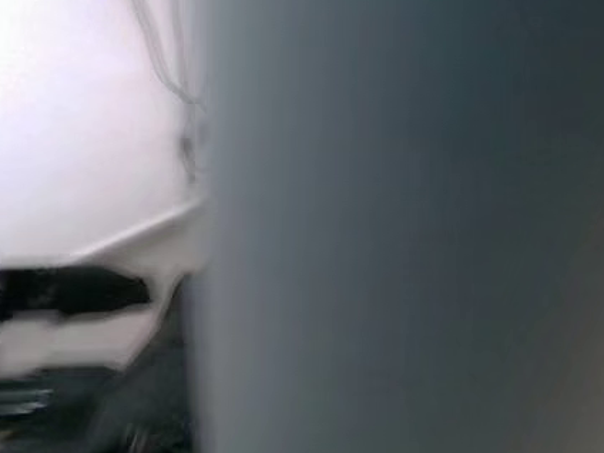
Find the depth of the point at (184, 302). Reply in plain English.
9.4 cm, roughly.
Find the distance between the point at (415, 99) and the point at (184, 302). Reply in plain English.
Roughly 6.2 cm in a straight line.
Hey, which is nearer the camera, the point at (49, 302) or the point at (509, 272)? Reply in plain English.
Going with the point at (509, 272).
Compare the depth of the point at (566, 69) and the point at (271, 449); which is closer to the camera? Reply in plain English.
I'd say the point at (566, 69).
